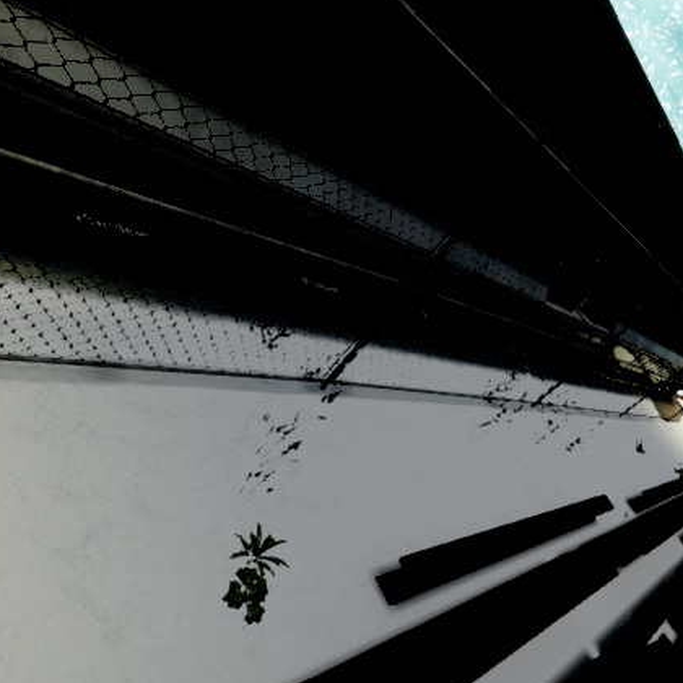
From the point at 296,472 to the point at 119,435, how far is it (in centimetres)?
144

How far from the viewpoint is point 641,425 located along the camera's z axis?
44.5 ft

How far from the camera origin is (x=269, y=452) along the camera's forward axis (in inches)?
175

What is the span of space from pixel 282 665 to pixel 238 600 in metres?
0.50

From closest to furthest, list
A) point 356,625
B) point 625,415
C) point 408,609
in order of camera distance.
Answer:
point 356,625
point 408,609
point 625,415

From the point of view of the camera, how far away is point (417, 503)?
514 cm

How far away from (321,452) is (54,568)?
7.79 feet

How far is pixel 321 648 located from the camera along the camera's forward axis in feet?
11.1

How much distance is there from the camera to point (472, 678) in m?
3.03

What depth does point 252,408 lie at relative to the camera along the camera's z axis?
15.5 ft

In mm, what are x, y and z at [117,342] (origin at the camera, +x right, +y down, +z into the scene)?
(-1687, 36, 4222)

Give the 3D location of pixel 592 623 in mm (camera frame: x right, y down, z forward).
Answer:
(2907, 3275, 5453)

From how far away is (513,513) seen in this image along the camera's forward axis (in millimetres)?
6135

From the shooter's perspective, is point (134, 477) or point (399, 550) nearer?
point (134, 477)

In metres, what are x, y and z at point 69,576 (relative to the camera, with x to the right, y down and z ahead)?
(-1.48, 1.30, 2.91)

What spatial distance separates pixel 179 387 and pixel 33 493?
56.4 inches

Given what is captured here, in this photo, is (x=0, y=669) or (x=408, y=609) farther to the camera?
(x=408, y=609)

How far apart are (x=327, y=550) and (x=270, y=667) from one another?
1047mm

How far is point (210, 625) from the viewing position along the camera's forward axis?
3107 mm

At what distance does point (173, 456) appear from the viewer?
12.7 ft

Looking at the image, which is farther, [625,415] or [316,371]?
[625,415]

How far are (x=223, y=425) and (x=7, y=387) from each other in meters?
1.47

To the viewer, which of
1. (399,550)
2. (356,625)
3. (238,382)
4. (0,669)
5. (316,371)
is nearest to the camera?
(0,669)
